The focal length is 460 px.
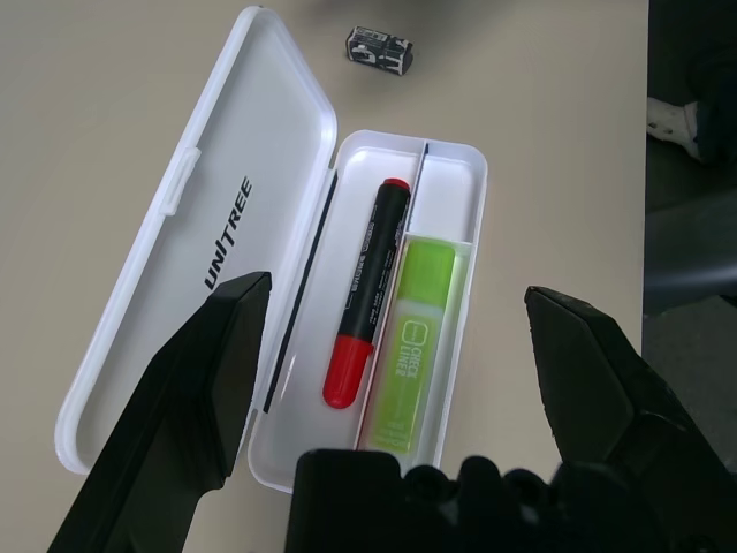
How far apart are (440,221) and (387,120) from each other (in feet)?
0.273

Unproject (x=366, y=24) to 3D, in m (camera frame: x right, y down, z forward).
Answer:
(-0.001, -0.181, 0.323)

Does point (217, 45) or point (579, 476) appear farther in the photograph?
point (217, 45)

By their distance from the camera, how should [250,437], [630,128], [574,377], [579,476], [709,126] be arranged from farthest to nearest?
[709,126], [630,128], [250,437], [574,377], [579,476]

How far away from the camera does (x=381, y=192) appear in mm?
245

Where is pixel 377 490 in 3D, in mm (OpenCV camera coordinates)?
(1, 29, 62)

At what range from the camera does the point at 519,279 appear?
9.57 inches

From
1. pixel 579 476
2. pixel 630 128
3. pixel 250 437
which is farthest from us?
pixel 630 128

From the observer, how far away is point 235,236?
0.659 ft

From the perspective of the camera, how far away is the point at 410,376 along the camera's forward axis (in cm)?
21.0

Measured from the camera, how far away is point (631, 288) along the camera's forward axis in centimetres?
23.8

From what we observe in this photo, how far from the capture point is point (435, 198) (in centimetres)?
25.6

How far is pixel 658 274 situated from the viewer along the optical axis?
1.281ft

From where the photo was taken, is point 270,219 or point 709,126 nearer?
point 270,219

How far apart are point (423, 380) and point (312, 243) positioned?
0.093 m

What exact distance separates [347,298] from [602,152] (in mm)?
177

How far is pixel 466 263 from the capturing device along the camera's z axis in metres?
0.239

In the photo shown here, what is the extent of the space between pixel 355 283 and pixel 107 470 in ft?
0.549

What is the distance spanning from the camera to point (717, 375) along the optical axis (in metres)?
0.938

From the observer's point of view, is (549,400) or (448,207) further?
(448,207)

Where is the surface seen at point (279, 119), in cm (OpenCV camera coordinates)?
(-4.3, -7.8, 22.1)

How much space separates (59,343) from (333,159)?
18.6cm

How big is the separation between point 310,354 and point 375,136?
5.14 inches
